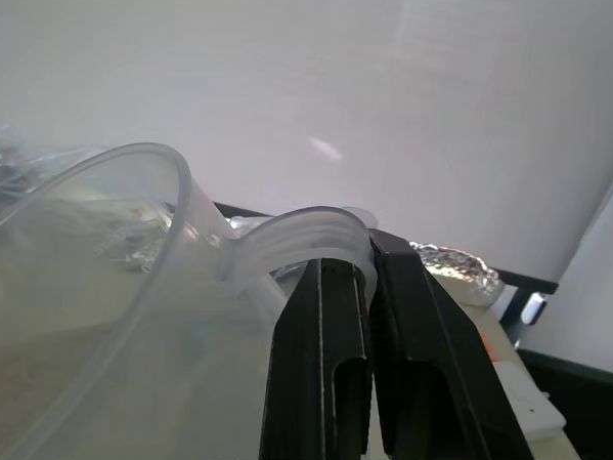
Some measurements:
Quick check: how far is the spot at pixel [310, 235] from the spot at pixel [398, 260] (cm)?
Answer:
~1.8 centimeters.
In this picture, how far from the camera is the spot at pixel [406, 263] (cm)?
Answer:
~7.6 centimeters.
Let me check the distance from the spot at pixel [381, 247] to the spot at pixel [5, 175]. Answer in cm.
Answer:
~63.9 centimeters.
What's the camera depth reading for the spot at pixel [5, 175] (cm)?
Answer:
~54.5 centimeters.
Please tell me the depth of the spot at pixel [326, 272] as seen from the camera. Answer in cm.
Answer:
~7.4 centimeters.
